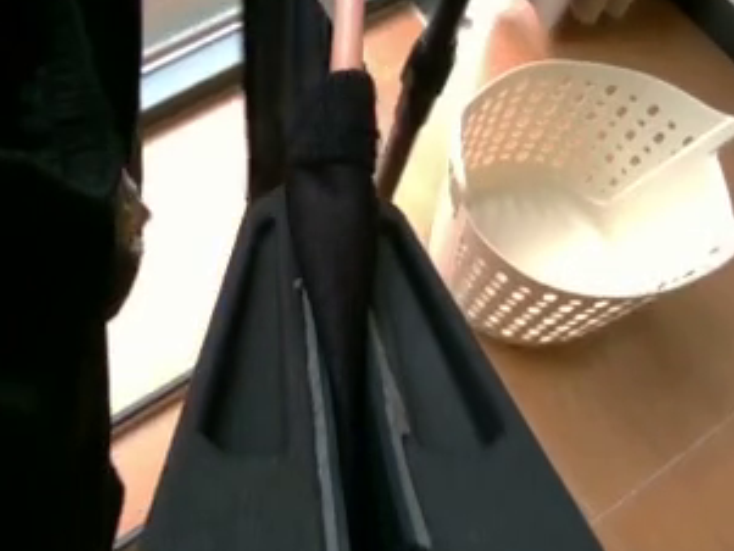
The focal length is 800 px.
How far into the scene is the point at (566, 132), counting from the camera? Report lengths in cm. Around 130 centimeters.
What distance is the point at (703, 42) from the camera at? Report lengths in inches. Around 62 inches.
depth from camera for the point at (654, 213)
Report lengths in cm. Around 129 centimeters.
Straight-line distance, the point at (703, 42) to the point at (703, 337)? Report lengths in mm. Around 575 millimeters.
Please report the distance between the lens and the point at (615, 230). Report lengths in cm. Around 135 centimeters.
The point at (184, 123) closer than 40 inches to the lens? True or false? False.
